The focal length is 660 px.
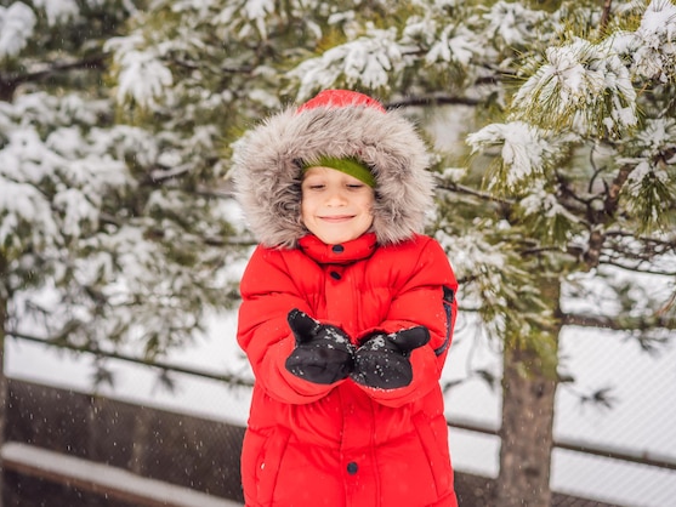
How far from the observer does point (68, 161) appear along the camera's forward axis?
3376 mm

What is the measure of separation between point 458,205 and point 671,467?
75.6 inches

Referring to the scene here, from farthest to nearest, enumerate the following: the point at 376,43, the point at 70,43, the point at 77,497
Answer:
the point at 77,497 → the point at 70,43 → the point at 376,43

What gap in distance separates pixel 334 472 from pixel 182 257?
8.19 ft

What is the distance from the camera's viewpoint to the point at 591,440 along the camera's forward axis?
13.5 feet

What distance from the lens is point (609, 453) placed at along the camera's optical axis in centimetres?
356

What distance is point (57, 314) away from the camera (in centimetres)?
457

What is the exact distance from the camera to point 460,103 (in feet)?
9.81

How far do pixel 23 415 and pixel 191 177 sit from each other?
360 centimetres

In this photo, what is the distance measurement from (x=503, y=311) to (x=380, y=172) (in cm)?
79

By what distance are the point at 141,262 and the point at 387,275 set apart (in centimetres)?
203

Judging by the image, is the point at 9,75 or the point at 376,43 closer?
the point at 376,43

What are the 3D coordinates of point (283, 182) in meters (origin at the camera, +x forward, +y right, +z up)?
(1.83, -0.15, 0.20)

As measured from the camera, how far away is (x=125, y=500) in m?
5.04

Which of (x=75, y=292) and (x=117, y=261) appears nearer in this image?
(x=117, y=261)

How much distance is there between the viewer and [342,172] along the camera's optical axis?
1.79m

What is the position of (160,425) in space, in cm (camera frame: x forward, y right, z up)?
(533, -144, -139)

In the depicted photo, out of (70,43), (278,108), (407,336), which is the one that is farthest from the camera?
(70,43)

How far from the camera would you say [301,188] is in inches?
73.3

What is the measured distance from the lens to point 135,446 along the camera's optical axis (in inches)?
213

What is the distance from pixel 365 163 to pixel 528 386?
5.94 feet

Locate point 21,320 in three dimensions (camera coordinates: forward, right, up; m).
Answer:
(4.65, -2.24, -0.48)

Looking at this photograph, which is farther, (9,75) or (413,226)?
(9,75)
